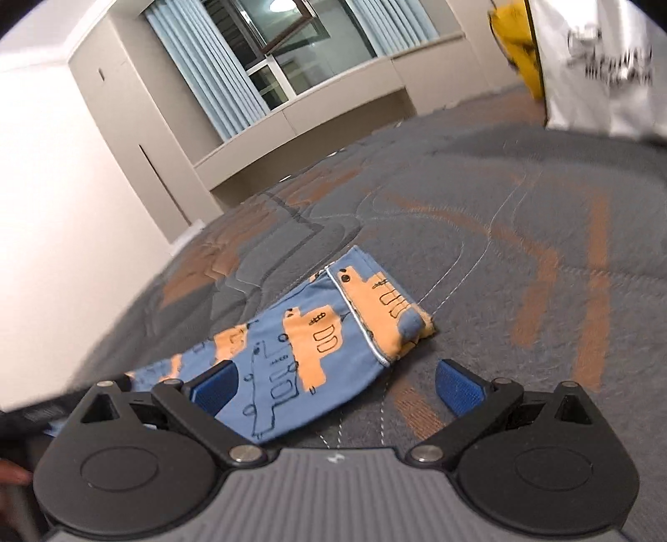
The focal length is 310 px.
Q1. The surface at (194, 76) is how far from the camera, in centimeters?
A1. Roughly 180.1 cm.

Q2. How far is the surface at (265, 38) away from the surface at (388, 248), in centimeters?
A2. About 256.7 cm.

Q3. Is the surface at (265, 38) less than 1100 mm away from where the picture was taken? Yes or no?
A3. No

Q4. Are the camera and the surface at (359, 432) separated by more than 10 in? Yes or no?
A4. No

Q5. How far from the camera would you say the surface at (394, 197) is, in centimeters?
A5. Depth: 40.9 cm.

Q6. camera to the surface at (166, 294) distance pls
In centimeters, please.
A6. 68.4 cm, roughly.

